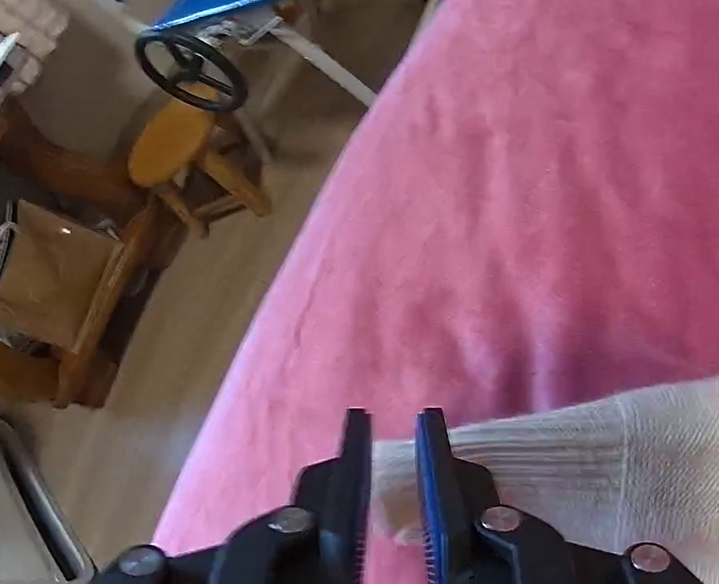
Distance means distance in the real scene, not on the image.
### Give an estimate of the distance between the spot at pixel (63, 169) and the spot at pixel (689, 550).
103.3 centimetres

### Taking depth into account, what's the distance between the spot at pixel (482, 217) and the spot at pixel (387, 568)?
17.0 centimetres

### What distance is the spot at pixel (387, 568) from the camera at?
19.2 centimetres

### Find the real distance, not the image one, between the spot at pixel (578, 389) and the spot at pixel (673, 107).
15.2 centimetres

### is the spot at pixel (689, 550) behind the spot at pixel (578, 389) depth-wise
No

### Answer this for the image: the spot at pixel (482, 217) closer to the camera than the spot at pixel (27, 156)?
Yes

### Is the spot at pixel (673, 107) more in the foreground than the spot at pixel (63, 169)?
Yes

